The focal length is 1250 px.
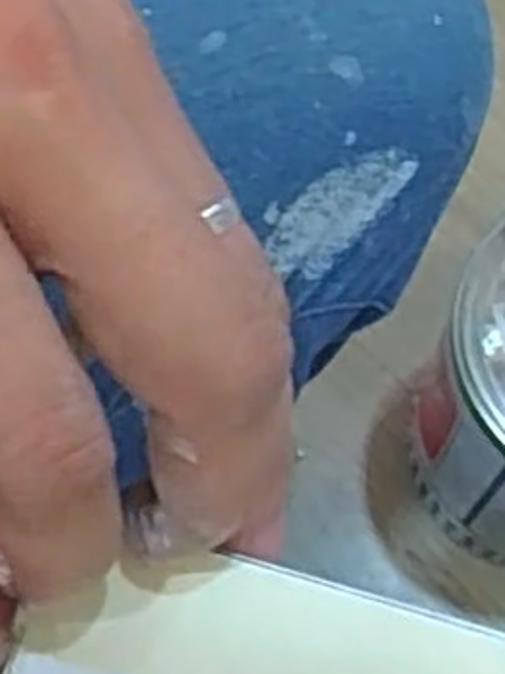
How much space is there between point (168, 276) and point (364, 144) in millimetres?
215

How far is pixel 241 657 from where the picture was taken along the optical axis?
21.3 cm

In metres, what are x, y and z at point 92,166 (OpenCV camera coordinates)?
(-0.021, -0.023, 0.167)

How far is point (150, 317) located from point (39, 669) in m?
0.076

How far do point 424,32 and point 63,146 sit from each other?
233 mm

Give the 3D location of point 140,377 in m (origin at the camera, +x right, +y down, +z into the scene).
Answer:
(-0.016, 0.006, 0.176)

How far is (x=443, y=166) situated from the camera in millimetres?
393

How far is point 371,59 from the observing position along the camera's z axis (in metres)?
0.368

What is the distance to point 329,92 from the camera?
367 mm

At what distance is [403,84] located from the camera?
0.373 meters

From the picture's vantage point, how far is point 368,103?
1.214 feet

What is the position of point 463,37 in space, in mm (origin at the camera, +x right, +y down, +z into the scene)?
(65, -92, 389)

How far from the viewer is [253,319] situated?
0.175m

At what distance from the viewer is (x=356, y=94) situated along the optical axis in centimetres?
36.8

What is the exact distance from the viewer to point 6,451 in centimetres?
16.5
